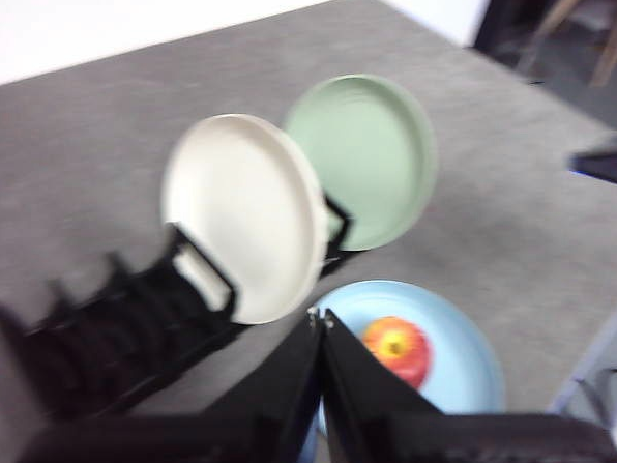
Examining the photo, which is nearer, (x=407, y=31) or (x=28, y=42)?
(x=28, y=42)

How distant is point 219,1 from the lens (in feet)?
2.89

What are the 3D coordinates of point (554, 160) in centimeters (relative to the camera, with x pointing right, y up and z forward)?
(40.8, 11.9, 77.3)

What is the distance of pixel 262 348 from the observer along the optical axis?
485 mm

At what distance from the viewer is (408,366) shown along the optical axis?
424 millimetres

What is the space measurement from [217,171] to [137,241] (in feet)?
0.47

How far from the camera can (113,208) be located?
0.58 meters

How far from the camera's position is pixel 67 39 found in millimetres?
737

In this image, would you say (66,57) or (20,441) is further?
(66,57)

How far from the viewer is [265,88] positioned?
796 mm

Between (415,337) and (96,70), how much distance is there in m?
0.65

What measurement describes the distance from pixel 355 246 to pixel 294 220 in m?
0.13

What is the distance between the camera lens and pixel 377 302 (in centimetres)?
53.3

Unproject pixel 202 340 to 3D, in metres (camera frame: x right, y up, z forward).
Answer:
(-0.103, -0.106, 0.462)

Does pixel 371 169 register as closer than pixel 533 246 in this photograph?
Yes

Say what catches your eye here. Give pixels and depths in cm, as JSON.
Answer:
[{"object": "apple", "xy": [398, 349], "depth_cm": 43.3}, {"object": "blue plate", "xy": [463, 358], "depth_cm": 49.6}]

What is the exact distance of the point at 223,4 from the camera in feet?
2.92

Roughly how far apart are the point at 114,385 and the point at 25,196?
11.39 inches
